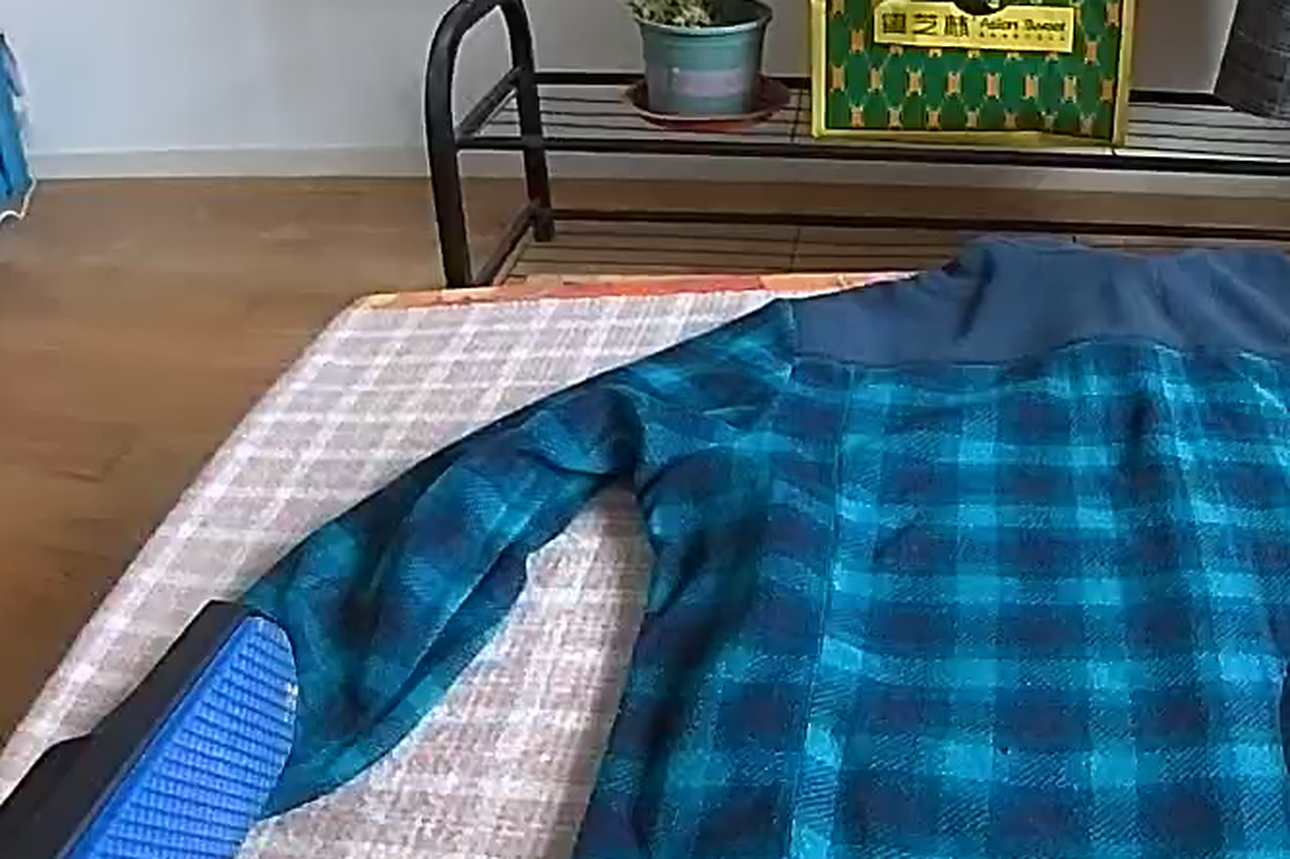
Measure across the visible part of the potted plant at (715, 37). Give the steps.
True span ≈ 13.7 cm
Endpoints: (641, 37), (764, 37)
Span in pixels = 764 − 641 = 123 px
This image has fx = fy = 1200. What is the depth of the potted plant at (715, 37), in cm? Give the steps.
Distance from the camera = focal length × true span / span in pixels = 1200 × 13.7 / 123 = 133.7 cm
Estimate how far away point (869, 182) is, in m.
1.69
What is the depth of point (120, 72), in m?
1.85
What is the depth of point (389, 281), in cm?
158.7
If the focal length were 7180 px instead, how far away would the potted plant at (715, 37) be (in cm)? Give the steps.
Distance from the camera = focal length × true span / span in pixels = 7180 × 13.7 / 123 = 799.7 cm
